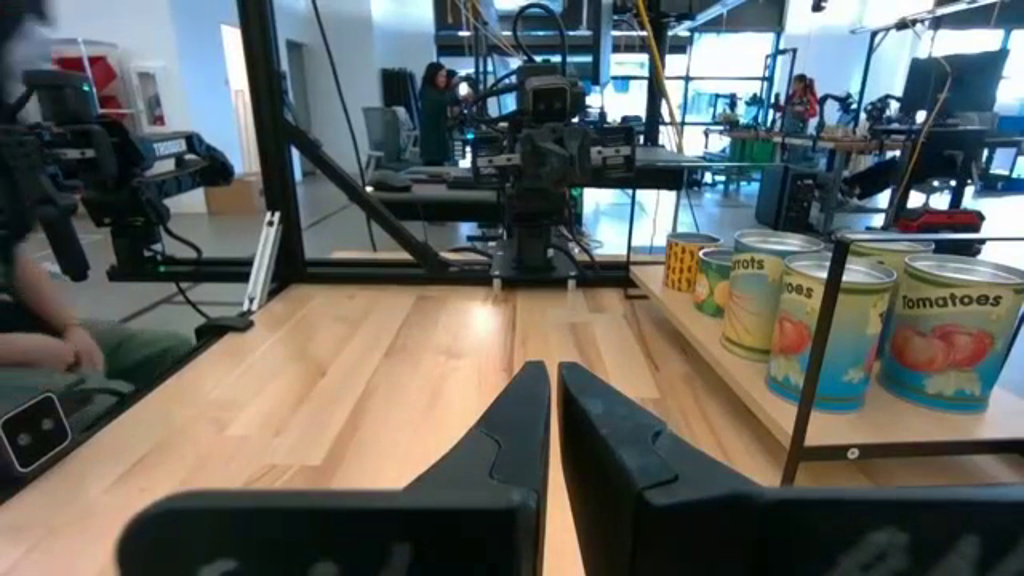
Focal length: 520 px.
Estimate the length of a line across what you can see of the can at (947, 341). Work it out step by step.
Real size ≈ 11.3 cm
Opposite edges: (930, 406), (970, 258)
Size in pixels = sqrt((970 - 930)^2 + (406 - 258)^2) = 153 px
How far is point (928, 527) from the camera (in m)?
0.035
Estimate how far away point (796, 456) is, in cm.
33.0
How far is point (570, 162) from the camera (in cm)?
54.1
